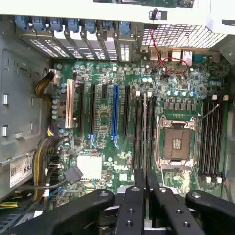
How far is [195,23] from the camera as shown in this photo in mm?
196

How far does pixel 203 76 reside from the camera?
0.340m

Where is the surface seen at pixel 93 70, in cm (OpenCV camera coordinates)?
(-4.3, -8.4, 34.9)

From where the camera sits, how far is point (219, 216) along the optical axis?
0.281 ft

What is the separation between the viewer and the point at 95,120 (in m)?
0.353

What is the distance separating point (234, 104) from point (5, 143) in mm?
353

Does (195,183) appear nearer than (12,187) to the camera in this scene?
No

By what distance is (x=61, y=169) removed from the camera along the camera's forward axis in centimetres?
35.9

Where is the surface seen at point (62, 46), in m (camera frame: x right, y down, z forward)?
(-0.078, -0.102, 0.281)

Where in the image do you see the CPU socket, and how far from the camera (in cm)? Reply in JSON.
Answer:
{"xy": [175, 144], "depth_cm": 34.6}

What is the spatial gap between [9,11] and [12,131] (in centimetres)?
13.7

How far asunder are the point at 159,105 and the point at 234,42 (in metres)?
0.149

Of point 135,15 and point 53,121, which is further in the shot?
point 53,121

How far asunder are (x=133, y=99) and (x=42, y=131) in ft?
0.546

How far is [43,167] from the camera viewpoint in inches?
11.12

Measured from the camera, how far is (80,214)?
86 mm

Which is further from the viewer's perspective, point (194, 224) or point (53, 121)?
point (53, 121)

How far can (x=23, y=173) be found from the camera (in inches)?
11.28
